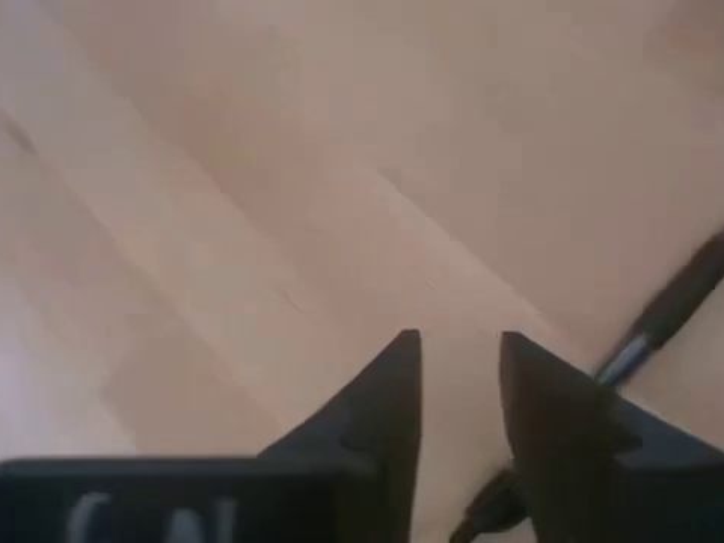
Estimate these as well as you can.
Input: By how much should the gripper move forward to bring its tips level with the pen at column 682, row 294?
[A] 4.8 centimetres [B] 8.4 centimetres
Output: [A]
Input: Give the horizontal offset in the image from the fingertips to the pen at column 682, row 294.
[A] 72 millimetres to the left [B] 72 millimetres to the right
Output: [B]
